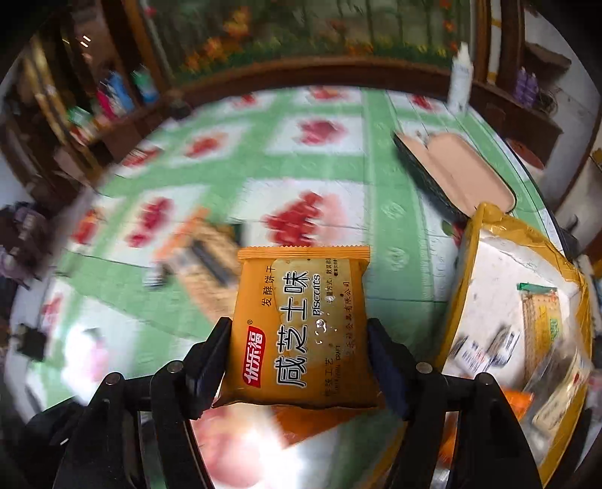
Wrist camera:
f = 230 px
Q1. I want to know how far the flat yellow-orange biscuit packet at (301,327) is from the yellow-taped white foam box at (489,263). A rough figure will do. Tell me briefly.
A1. Somewhere around 19 cm.

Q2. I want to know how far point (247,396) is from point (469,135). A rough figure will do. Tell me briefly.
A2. Somewhere around 49 cm.

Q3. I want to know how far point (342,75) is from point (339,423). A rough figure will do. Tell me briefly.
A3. Somewhere around 125 cm.

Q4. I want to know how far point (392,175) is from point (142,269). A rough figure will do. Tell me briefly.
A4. Somewhere around 32 cm.

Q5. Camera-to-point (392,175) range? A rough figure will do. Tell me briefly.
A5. About 25 cm from the camera.

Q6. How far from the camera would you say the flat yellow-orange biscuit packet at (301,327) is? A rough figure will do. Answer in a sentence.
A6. Its depth is about 11 cm.

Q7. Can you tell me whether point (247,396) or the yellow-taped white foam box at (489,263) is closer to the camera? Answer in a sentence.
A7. Point (247,396) is closest.

